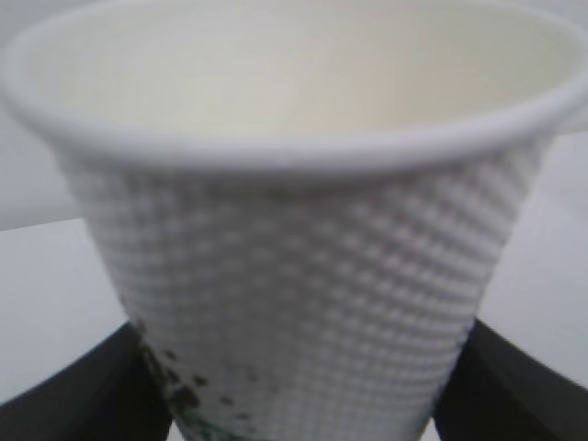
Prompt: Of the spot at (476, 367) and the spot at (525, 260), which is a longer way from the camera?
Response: spot at (525, 260)

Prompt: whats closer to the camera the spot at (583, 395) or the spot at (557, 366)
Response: spot at (583, 395)

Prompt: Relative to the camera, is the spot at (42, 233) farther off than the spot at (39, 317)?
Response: yes

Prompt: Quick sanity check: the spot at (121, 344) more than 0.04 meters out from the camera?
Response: yes

